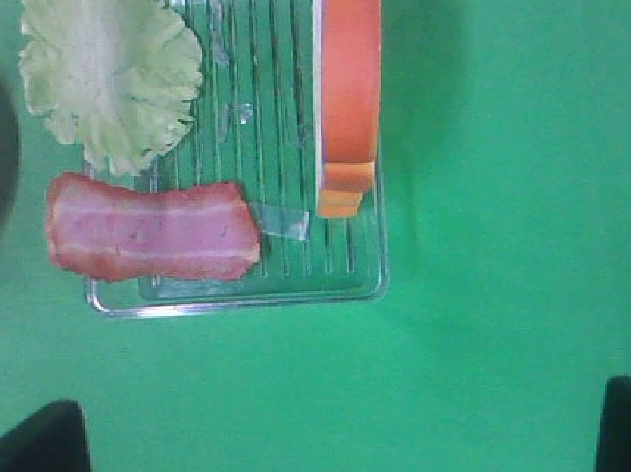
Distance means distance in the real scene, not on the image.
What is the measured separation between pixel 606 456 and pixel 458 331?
242 mm

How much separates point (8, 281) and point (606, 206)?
30.0cm

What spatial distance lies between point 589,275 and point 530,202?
45mm

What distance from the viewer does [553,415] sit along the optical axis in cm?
34.7

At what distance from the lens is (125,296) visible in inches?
14.63

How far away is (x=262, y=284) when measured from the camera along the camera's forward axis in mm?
366

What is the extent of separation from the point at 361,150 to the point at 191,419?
182 millimetres

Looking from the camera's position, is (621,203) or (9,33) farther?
(9,33)

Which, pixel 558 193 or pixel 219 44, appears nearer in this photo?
pixel 558 193

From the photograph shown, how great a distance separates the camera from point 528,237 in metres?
0.358

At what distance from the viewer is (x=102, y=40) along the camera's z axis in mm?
346

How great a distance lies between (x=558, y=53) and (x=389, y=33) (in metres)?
0.085

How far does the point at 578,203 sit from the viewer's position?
35.7 cm

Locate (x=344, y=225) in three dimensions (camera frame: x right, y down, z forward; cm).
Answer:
(1.5, -0.5, 36.6)

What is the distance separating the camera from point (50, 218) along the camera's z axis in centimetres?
29.4

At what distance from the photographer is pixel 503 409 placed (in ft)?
1.146

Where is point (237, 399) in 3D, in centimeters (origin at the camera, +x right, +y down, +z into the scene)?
(-3.8, 8.0, 36.1)

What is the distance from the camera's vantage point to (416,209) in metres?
0.364

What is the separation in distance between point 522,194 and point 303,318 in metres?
0.124

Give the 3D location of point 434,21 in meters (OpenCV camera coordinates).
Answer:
(0.060, -0.109, 0.375)
